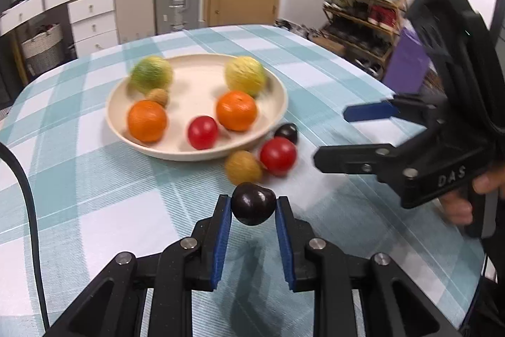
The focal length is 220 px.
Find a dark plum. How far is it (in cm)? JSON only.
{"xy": [253, 209], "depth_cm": 10.5}
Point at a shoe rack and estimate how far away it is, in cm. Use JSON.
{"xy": [365, 9], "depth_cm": 153.9}
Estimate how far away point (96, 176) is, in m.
0.191
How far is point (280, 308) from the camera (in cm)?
12.9
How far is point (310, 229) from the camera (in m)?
0.088
